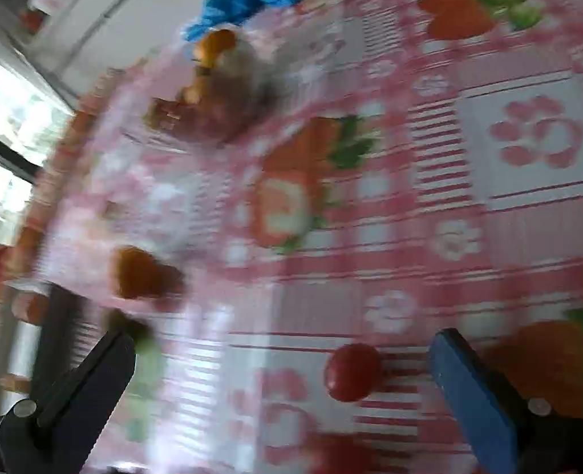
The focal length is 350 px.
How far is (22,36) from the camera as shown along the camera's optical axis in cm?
123.2

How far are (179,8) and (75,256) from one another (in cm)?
129.0

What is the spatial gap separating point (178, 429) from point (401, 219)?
157 mm

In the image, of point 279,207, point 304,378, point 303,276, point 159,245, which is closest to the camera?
point 304,378

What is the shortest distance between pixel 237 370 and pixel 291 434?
0.044 metres

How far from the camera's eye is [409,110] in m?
0.170

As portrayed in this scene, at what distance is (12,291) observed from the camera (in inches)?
14.77

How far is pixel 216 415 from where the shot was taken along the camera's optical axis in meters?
0.155

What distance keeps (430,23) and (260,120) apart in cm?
14.0

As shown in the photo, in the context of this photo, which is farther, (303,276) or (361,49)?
(361,49)

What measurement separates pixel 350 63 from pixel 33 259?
511 mm

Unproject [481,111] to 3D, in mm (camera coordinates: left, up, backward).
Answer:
(-93, 61, -146)

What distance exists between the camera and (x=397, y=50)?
0.196 m

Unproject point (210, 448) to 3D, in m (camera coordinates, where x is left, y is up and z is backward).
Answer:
(0.039, -0.105, -0.148)

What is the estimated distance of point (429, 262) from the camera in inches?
5.25

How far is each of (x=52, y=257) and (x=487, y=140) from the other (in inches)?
18.99

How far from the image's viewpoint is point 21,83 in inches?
53.84

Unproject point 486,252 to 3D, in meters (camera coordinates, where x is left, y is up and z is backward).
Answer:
(-0.076, -0.006, -0.121)

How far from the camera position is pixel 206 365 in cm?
17.2

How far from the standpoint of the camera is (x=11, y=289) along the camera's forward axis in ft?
1.228

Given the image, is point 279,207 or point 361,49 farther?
point 361,49

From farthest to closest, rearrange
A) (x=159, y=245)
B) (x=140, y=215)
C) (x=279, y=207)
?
1. (x=140, y=215)
2. (x=159, y=245)
3. (x=279, y=207)

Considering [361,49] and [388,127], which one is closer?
[388,127]
